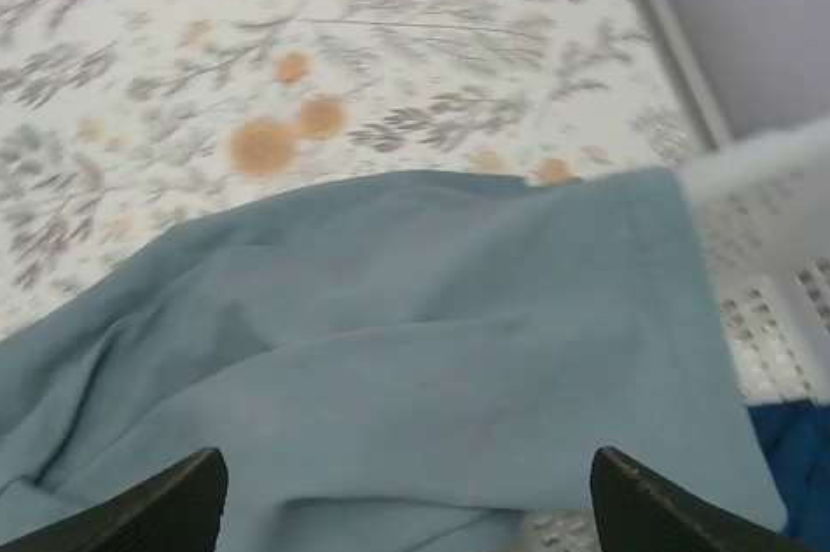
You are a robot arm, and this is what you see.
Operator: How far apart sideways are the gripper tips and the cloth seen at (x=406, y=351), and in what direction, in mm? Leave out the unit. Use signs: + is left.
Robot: +2
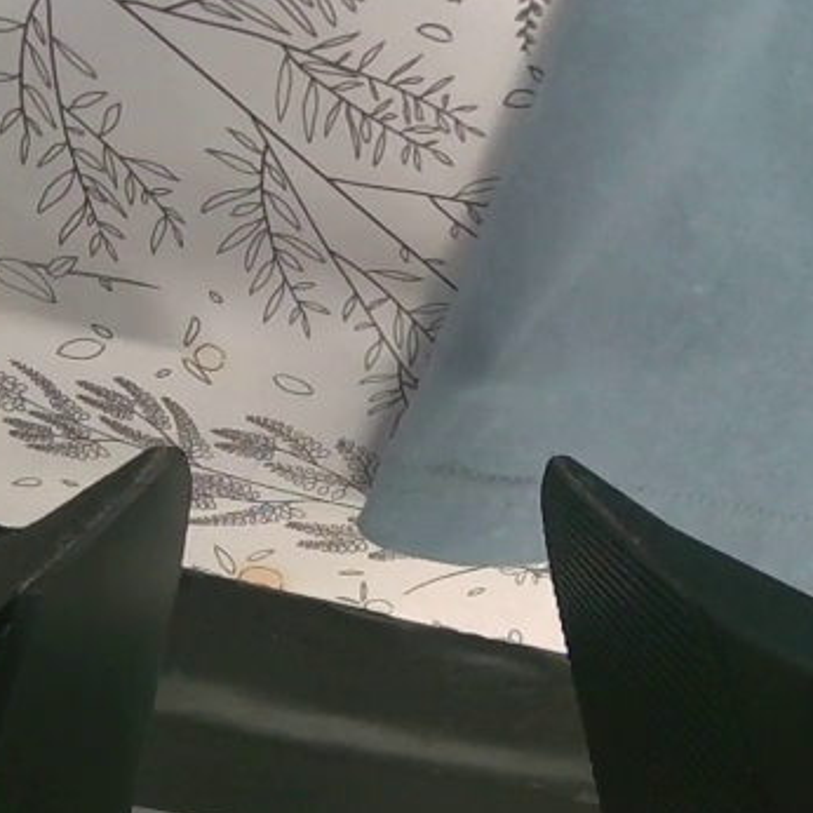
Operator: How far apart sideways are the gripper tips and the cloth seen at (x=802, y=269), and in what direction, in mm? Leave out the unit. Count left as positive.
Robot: -76
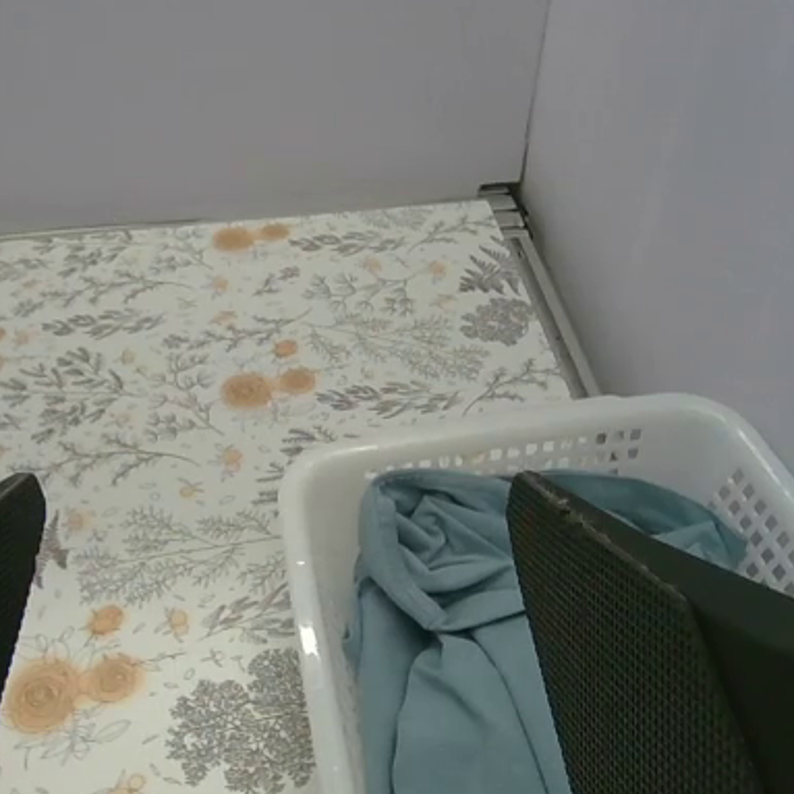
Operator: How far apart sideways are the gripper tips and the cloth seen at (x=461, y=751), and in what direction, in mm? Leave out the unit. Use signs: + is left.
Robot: -79
